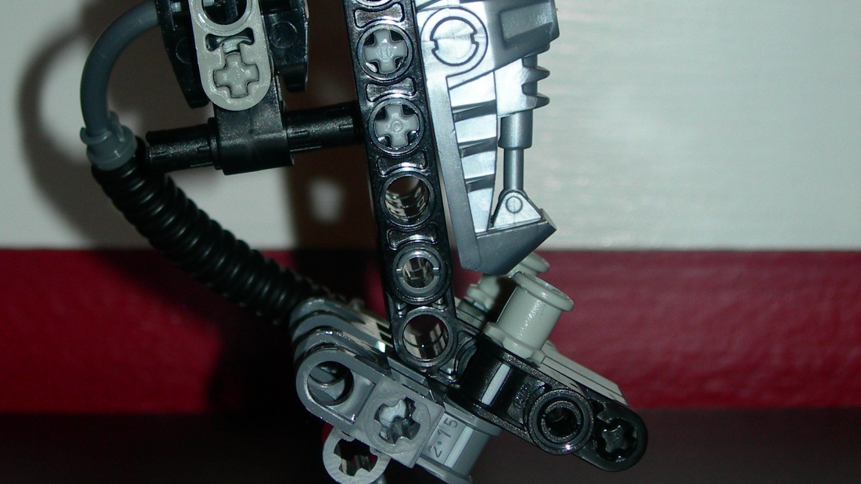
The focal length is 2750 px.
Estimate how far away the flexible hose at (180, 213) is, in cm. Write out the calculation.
Opposite edges: (106, 28), (277, 322)
Actual size ≈ 3.9 cm
Size in pixels = √((277 - 106)² + (322 - 28)²) = 340 px
Depth = focal length × actual size / size in pixels = 2750 × 3.9 / 340 = 31.5 cm
